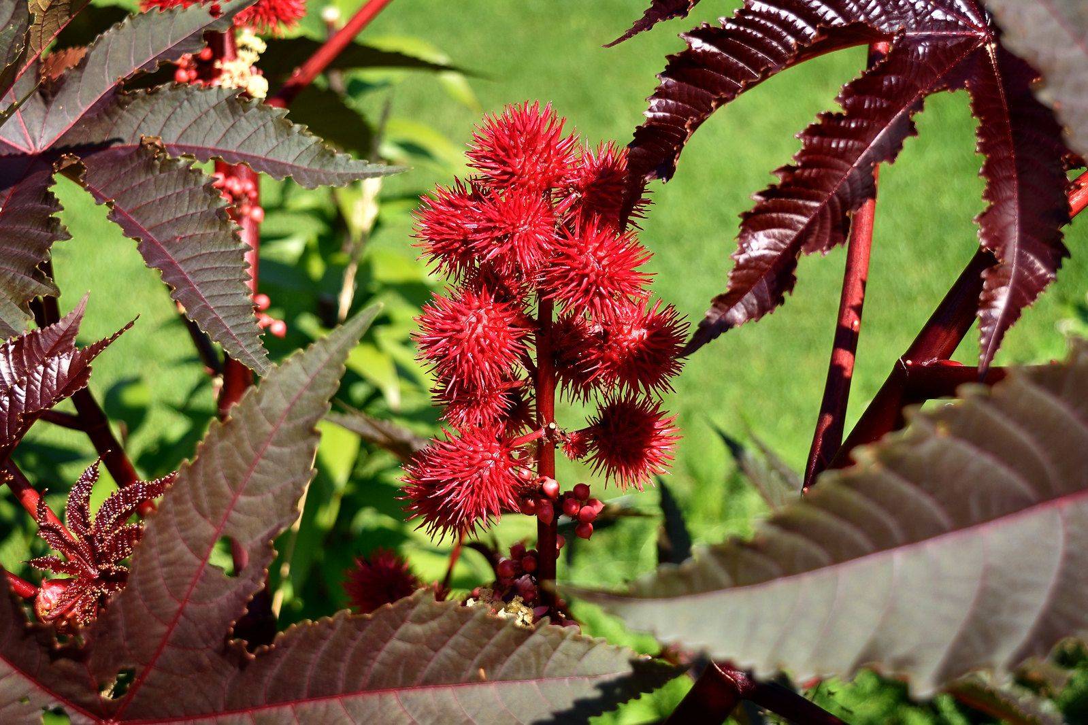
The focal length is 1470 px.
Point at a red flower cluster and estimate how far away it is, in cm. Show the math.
Location: (570, 332)
Endpoints: (528, 508), (548, 107)
Size in the image = √((548 − 528)² + (508 − 107)²) = 401 px
Physical size ≈ 10.1 cm
Distance = focal length × physical size / size in the image = 1470 × 10.1 / 401 = 37.0 cm
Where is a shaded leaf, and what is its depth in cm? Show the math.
Location: (221, 135)
Endpoints: (81, 125), (397, 171)
Size in the image = √((397 − 81)² + (171 − 125)²) = 319 px
Physical size ≈ 8.4 cm
Distance = focal length × physical size / size in the image = 1470 × 8.4 / 319 = 38.7 cm
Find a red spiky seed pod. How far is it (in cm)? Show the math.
Location: (463, 481)
Endpoints: (407, 508), (519, 457)
Size in the image = √((519 − 407)² + (508 − 457)²) = 123 px
Physical size ≈ 3.1 cm
Distance = focal length × physical size / size in the image = 1470 × 3.1 / 123 = 37.0 cm
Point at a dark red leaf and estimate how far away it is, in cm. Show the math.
Location: (828, 179)
Endpoints: (691, 349), (967, 38)
Size in the image = √((967 − 691)² + (349 − 38)²) = 416 px
Physical size ≈ 9.1 cm
Distance = focal length × physical size / size in the image = 1470 × 9.1 / 416 = 32.2 cm
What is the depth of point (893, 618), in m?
0.26
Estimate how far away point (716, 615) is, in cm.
25.6
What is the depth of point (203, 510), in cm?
31.8
